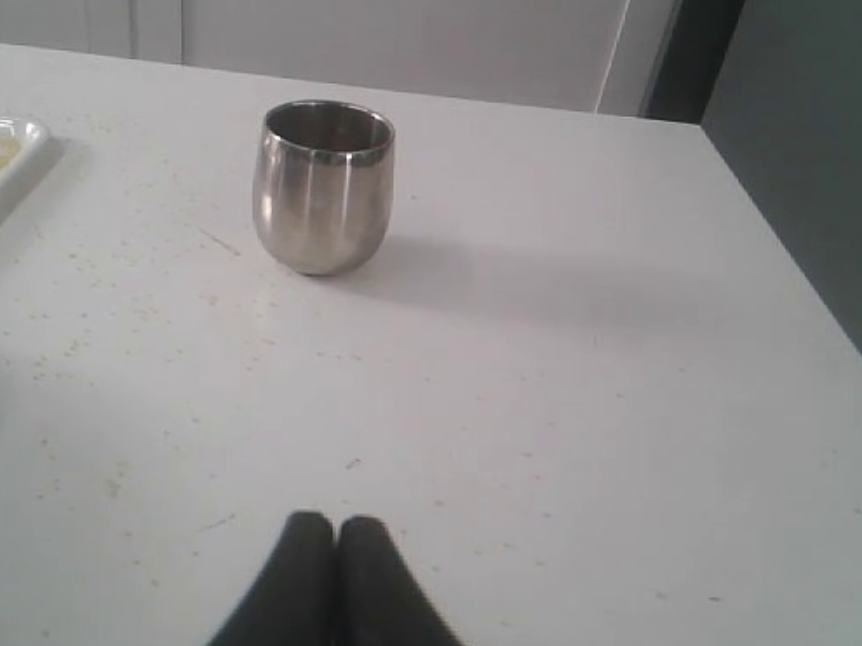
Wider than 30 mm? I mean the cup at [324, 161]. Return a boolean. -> true
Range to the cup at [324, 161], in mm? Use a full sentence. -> The depth of the cup at [324, 161] is 416 mm.
